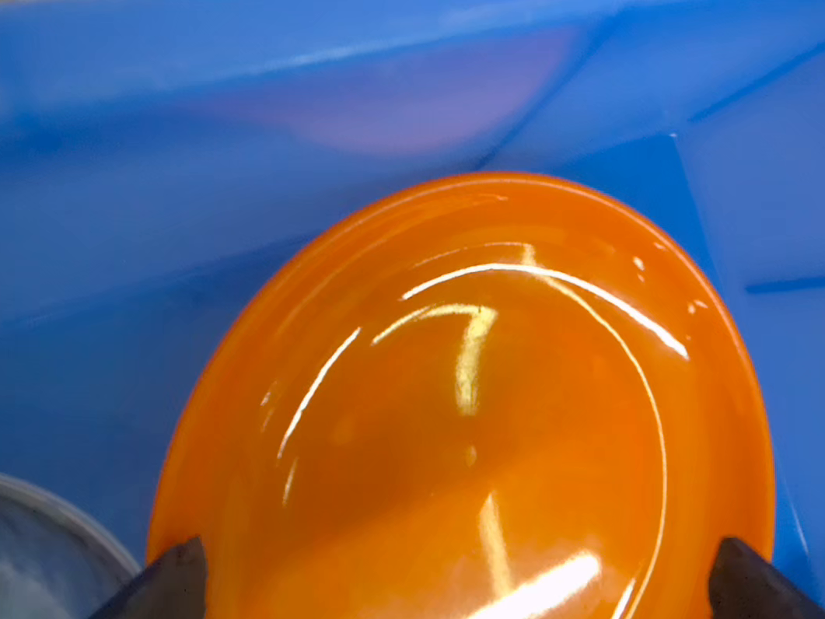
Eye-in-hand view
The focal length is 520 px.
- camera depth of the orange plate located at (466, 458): 12.1 centimeters
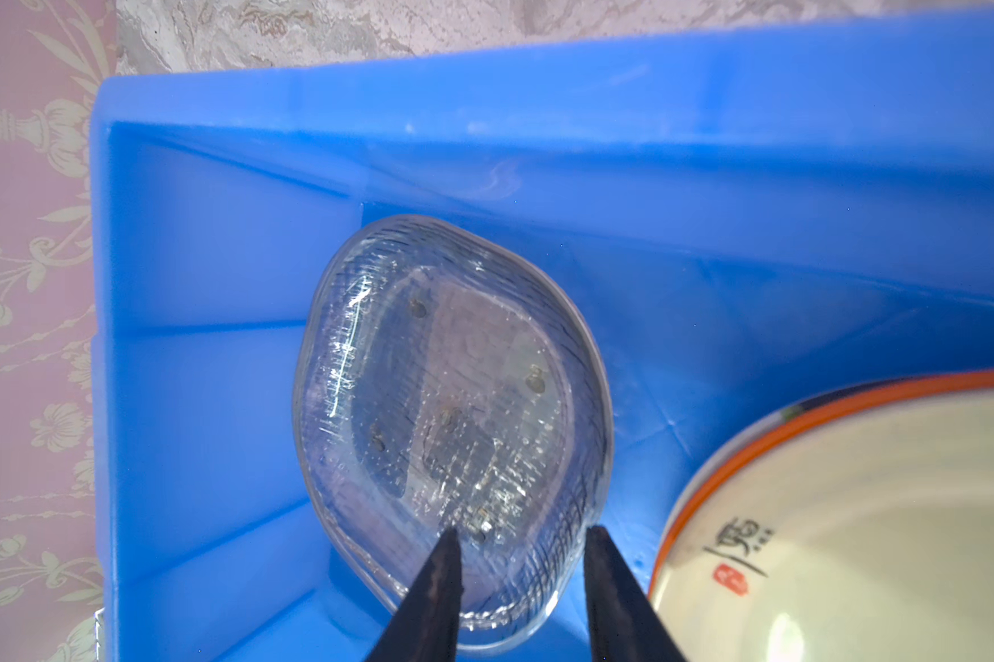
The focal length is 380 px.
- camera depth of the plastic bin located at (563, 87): 5.0 centimeters
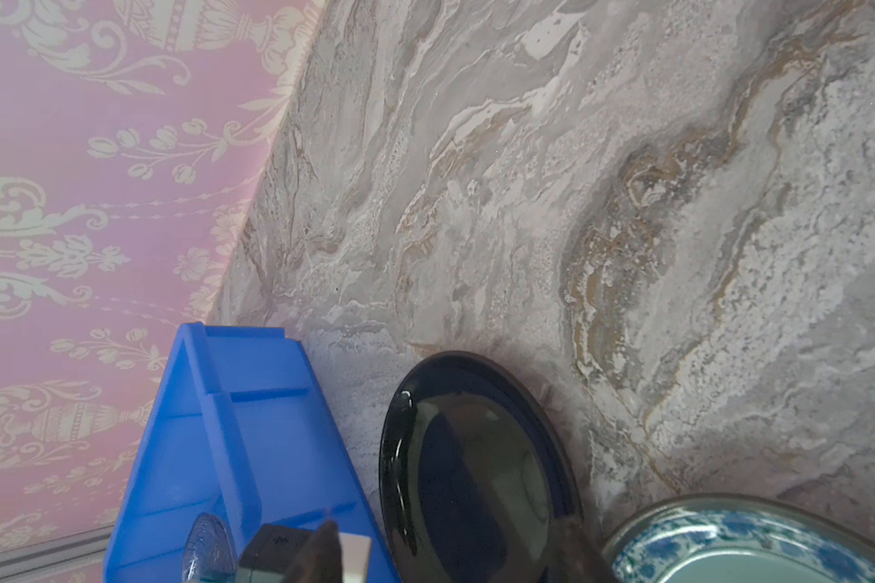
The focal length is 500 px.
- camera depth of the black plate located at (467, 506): 28.8 centimeters
